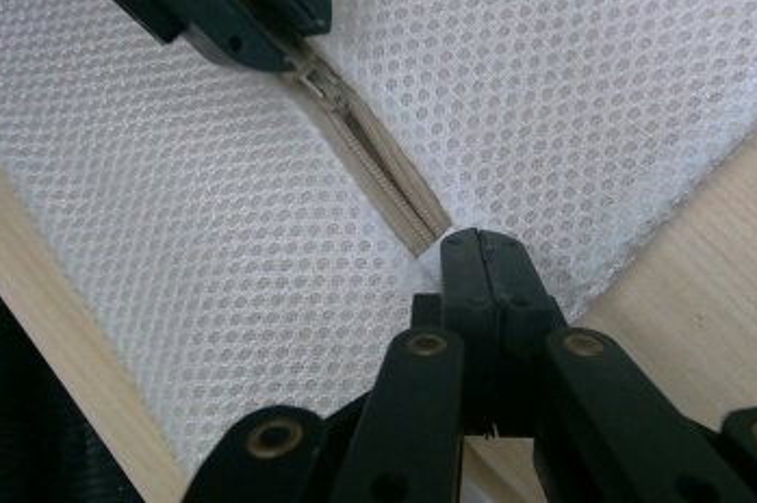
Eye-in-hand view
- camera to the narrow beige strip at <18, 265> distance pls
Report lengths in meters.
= 0.131
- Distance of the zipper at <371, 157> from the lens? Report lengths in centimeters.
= 11.8
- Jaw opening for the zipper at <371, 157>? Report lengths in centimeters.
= 1.3
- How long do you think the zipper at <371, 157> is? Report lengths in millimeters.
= 57
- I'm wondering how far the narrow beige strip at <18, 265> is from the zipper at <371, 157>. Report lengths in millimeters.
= 105
